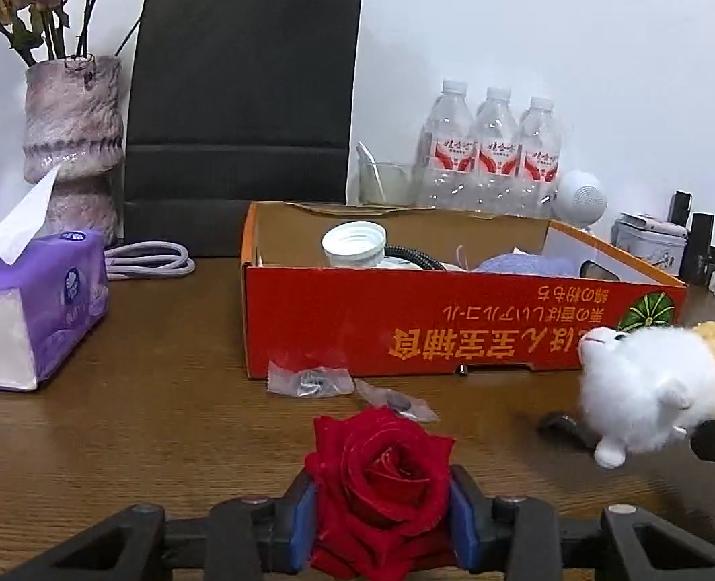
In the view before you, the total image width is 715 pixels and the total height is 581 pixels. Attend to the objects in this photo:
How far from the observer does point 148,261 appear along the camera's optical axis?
0.51 metres

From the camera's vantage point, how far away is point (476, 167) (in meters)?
0.63

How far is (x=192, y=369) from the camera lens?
30.4 cm

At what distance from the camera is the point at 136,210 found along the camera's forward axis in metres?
0.53

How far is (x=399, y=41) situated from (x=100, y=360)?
1.774 feet

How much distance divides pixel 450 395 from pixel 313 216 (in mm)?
260

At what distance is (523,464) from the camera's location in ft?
0.77

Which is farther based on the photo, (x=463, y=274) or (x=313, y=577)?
(x=463, y=274)

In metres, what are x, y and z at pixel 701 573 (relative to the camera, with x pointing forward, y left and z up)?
(0.055, -0.053, -0.042)

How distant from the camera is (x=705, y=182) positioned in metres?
0.73

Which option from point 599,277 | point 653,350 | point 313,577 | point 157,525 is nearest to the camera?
point 157,525

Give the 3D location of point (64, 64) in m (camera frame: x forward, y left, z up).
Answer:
(0.458, 0.331, 0.266)

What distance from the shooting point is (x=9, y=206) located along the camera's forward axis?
610 millimetres

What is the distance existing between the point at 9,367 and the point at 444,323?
27.1 centimetres

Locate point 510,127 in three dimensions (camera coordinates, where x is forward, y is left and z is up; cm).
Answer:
(62.9, -20.0, 22.3)

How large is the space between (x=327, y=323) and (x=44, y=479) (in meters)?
0.18

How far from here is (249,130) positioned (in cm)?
52.8

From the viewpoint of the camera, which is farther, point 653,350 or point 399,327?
point 399,327

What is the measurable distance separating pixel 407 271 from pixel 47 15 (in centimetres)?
50.9

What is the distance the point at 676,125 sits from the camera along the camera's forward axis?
0.69 m

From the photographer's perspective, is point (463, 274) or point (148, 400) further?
point (463, 274)

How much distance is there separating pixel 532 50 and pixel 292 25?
13.67 inches

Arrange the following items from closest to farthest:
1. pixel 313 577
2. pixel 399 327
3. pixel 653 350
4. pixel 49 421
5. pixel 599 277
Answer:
pixel 313 577
pixel 653 350
pixel 49 421
pixel 399 327
pixel 599 277
